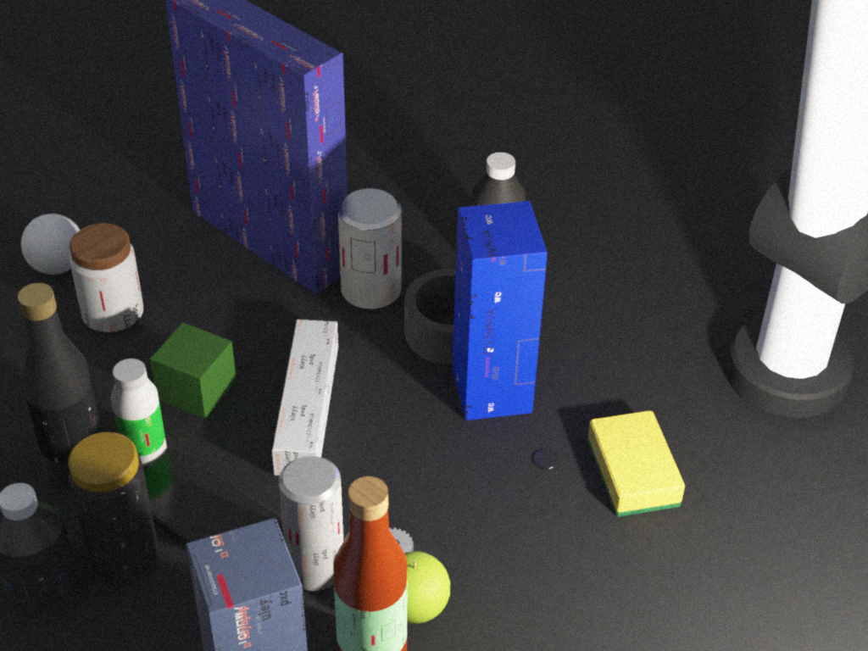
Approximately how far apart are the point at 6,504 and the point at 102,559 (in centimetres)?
11.7

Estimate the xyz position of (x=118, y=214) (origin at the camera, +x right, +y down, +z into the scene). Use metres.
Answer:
(-0.367, -0.129, 1.706)

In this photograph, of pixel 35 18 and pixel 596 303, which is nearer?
pixel 596 303

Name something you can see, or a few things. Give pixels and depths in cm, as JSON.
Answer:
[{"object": "block", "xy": [193, 370], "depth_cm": 145.0}, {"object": "can", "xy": [312, 518], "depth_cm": 125.6}]

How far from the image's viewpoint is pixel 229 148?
1.579m

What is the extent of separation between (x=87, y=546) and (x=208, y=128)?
1.632 feet

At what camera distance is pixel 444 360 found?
5.046 feet

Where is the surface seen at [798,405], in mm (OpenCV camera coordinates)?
(367, 81, 1478)

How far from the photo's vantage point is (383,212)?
1.528 metres

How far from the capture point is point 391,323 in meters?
1.585

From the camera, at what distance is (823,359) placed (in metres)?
1.481

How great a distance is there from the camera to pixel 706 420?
1.492m

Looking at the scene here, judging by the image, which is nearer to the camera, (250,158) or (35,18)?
(250,158)

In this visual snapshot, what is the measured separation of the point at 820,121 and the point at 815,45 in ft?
0.246

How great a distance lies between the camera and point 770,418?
4.904ft

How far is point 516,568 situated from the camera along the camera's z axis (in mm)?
1357

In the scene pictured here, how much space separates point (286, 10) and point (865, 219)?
3.163 feet
